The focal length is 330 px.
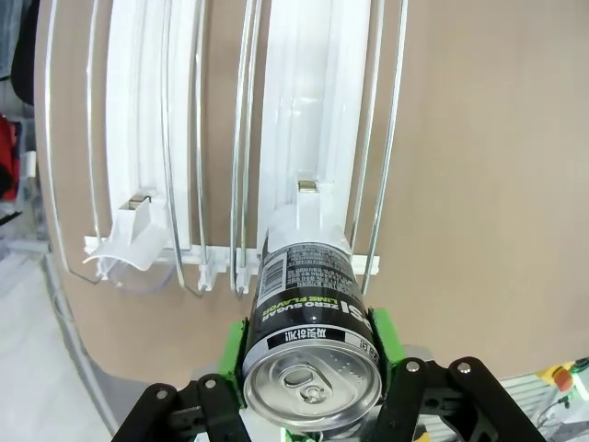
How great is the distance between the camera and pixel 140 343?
301mm

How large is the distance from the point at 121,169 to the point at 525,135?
32.2 cm

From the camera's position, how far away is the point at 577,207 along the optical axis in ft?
0.819

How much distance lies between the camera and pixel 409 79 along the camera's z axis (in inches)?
8.25

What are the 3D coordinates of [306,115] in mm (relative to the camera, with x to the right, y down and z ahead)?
(7, -73, 212)

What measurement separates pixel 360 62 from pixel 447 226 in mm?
146

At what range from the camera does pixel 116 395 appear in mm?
1546

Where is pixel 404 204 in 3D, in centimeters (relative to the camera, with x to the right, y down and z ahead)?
(8.4, -1.7, 24.7)

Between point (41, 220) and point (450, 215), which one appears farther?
point (41, 220)

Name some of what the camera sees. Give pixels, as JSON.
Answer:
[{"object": "clear end stop", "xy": [139, 278]}]

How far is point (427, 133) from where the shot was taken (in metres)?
0.225

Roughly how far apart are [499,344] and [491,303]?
0.236 feet

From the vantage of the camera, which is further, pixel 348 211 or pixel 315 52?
pixel 348 211

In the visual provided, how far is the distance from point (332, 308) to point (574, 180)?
0.290m

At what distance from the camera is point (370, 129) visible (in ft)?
0.723

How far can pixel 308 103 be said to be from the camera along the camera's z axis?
0.208 meters

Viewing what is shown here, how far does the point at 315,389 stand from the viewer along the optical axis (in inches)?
4.44

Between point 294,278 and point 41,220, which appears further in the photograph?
point 41,220
